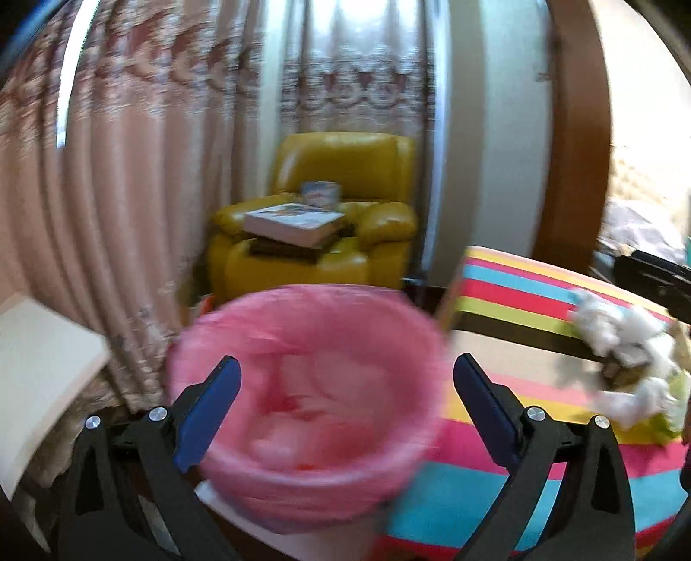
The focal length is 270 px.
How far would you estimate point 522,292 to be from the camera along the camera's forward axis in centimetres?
38.1

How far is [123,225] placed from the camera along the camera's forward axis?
0.597 metres

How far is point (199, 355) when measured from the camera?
0.710ft

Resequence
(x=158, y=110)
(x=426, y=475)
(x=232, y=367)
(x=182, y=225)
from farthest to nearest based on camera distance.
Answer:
1. (x=182, y=225)
2. (x=158, y=110)
3. (x=426, y=475)
4. (x=232, y=367)

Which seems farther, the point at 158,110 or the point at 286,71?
the point at 286,71

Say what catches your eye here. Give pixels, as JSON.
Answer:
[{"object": "white box", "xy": [39, 358]}, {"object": "pink bag", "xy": [311, 397]}, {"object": "yellow armchair", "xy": [320, 216]}]

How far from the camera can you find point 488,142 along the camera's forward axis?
1.209 m

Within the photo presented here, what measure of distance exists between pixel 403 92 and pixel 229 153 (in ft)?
3.779

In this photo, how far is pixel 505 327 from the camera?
30.3 cm

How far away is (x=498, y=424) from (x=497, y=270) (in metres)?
0.464

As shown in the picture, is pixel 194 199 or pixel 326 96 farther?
pixel 326 96

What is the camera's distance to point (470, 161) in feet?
4.298

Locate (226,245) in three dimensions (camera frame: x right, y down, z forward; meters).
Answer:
(-0.530, -0.175, 1.066)

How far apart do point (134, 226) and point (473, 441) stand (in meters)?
1.051

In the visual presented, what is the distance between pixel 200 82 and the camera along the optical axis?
2.537 feet

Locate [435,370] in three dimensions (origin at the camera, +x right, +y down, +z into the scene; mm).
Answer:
(72, 70, 205)

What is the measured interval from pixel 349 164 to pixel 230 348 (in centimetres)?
135.3

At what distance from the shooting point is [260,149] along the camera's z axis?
1.384 m
